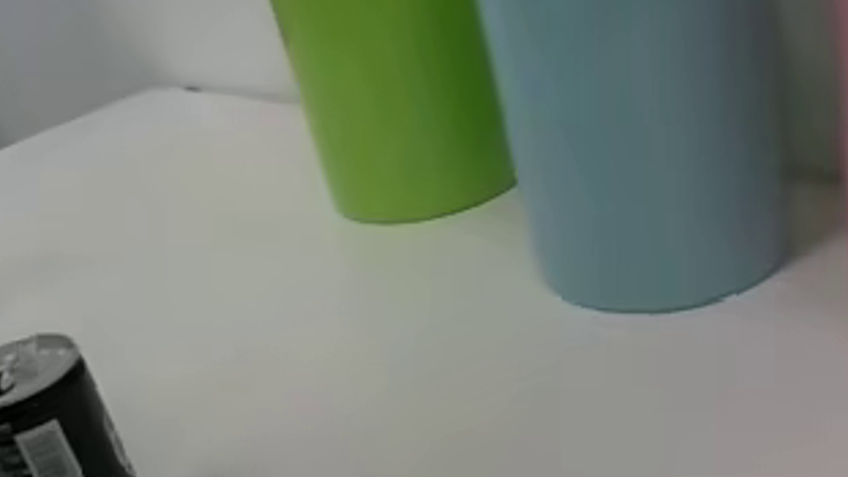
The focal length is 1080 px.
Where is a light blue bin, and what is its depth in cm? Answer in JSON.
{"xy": [628, 23], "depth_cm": 49.5}
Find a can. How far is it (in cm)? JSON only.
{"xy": [39, 423], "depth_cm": 41.2}
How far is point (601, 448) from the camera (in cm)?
48.2
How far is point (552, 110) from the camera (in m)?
0.53
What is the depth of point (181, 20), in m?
1.10
